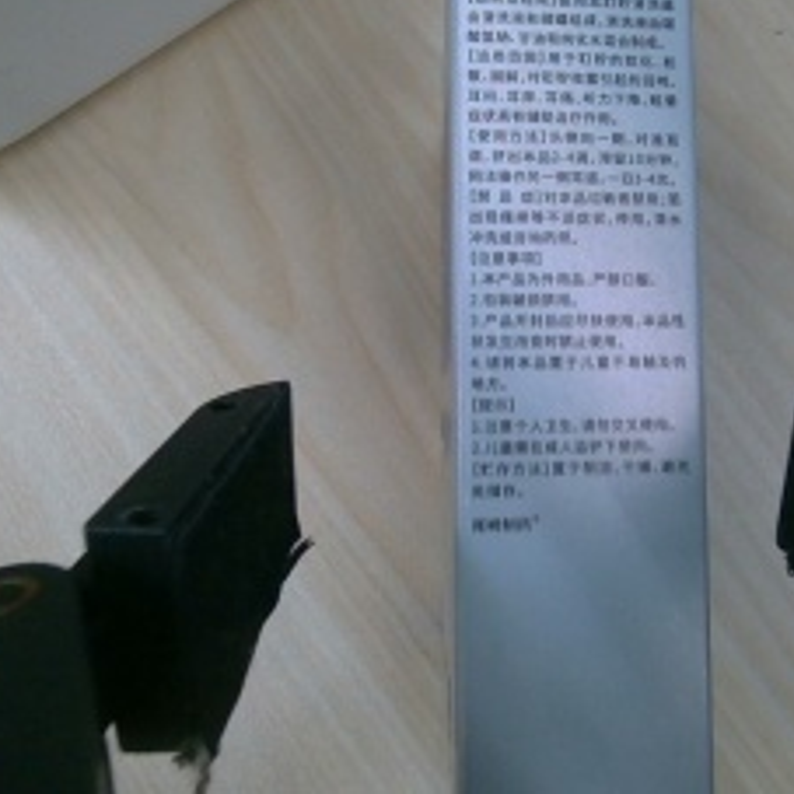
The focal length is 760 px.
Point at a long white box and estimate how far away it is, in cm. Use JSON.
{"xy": [575, 337], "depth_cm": 10.6}
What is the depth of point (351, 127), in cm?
19.7
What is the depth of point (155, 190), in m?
0.19
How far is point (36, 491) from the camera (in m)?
0.19
